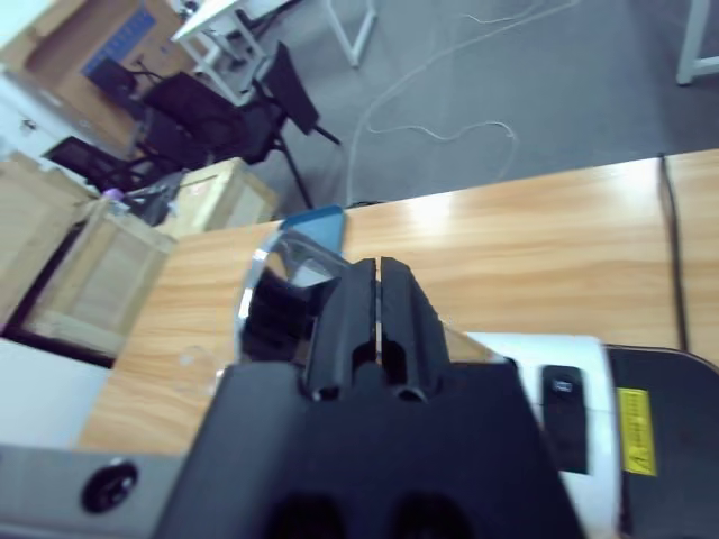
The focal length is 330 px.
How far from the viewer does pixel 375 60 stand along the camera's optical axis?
253.2cm

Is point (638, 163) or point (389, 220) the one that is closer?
point (638, 163)

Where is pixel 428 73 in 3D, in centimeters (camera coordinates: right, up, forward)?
(38.4, 136.0, 213.9)

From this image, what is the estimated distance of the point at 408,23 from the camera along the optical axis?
258.7 cm

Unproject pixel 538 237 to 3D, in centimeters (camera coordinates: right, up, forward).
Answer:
(22.8, 6.4, 44.8)

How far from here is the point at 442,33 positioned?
7.538 feet

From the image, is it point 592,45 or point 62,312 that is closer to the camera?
point 62,312

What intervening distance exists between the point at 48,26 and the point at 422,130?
11.560 ft

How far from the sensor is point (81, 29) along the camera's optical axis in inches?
116.18

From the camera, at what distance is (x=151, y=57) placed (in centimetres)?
350.8

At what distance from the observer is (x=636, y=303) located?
359mm

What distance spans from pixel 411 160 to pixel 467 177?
1.233ft

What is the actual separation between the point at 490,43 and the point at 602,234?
216.5cm

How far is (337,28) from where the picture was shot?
2473 millimetres

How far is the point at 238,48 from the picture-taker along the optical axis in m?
3.914

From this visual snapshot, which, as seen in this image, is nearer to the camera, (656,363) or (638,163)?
(656,363)

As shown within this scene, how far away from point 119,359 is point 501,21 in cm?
263.4
